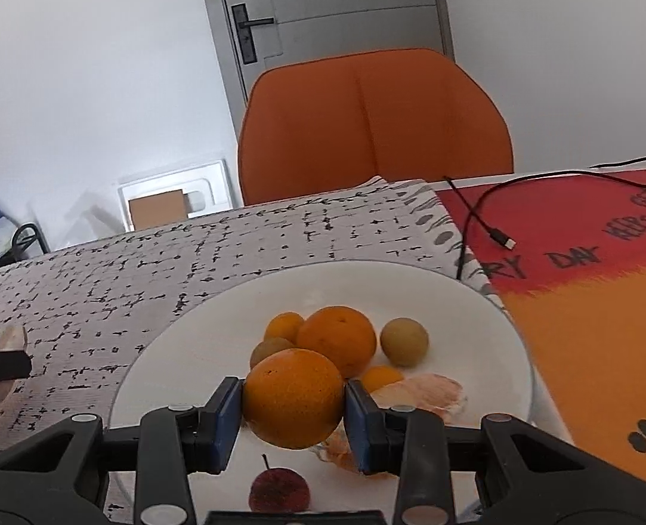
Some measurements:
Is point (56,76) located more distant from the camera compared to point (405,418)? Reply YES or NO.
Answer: YES.
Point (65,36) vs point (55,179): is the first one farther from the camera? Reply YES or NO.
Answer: NO.
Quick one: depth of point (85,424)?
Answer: 7.8 centimeters.
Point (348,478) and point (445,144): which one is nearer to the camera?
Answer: Point (348,478).
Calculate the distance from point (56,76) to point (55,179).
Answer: 45.4 centimeters.
